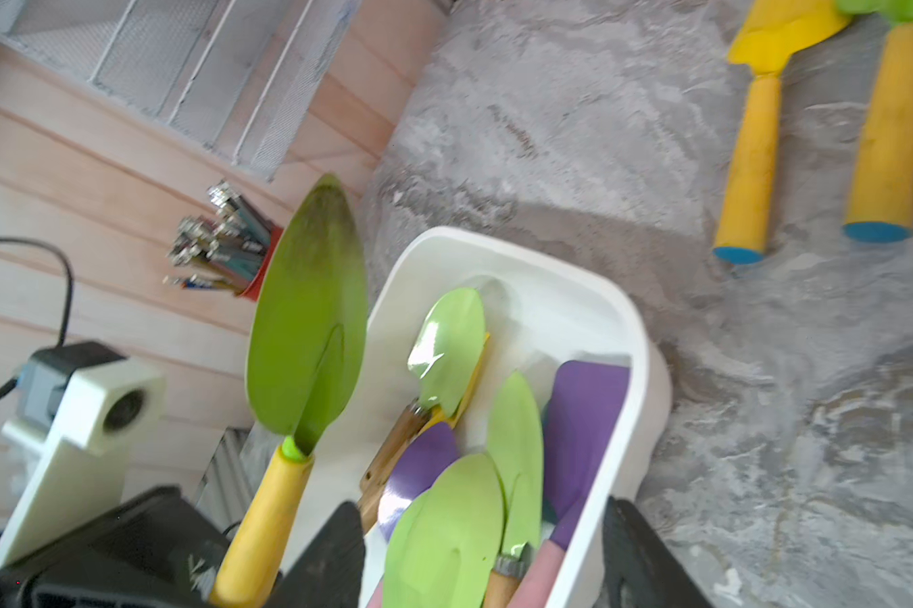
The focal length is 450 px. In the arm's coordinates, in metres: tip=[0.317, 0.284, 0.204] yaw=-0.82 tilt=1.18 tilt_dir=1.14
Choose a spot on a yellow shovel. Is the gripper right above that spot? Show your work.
Yellow shovel: pixel (791, 19)
Spot straight below the gripper: (761, 558)
Offset right in the picture ≈ 0.099 m
Offset up in the picture ≈ 0.251 m
Picture right, in the arm's axes = (cos(yaw), sin(yaw)) = (cos(-0.82), sin(-0.82)) = (0.682, -0.731)
Picture up, in the arm's axes = (-sin(yaw), cos(yaw)) = (0.731, 0.682)
Move = offset right × picture right + offset up × picture up = 0.099 × (0.682, -0.731) + 0.251 × (0.731, 0.682) = (0.251, 0.099) m
Goal = tip + move = (0.317, 0.284) + (0.251, 0.099) = (0.568, 0.383) m
Distance to move = √(0.251² + 0.099²) = 0.270 m
Lined up (within 0.02 m)? 0.270 ≥ 0.02, so no
